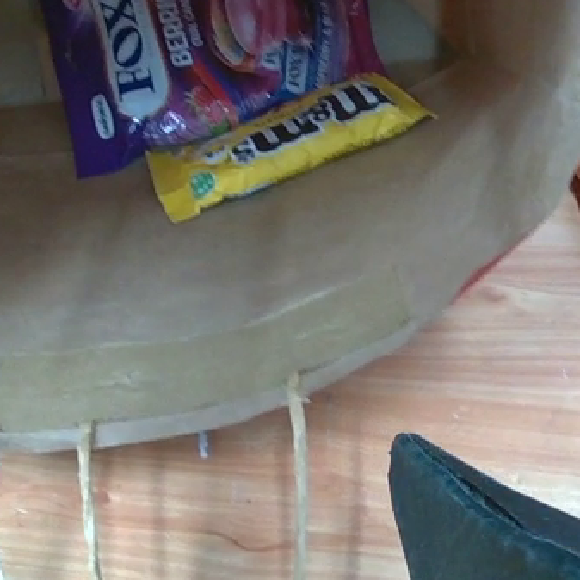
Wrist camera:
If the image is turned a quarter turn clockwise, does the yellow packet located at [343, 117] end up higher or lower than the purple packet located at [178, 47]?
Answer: Lower
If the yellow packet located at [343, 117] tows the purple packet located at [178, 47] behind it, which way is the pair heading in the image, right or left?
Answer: Right
